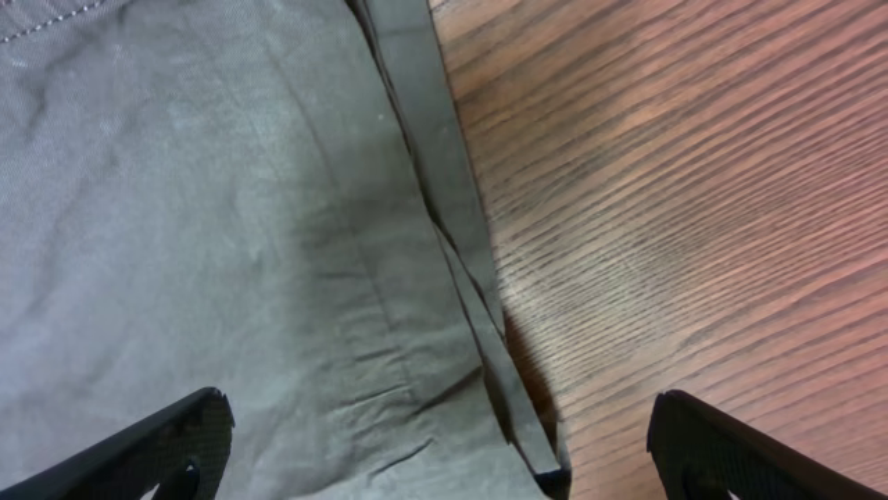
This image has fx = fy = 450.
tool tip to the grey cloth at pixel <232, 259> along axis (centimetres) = 9.2
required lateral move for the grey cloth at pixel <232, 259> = left
